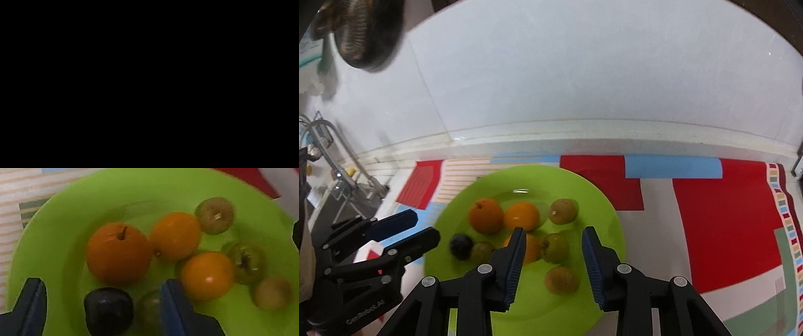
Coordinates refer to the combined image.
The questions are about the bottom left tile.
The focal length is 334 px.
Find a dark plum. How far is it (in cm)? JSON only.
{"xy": [109, 314], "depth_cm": 17.0}
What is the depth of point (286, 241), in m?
0.224
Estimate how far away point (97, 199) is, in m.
0.245
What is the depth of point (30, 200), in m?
0.252
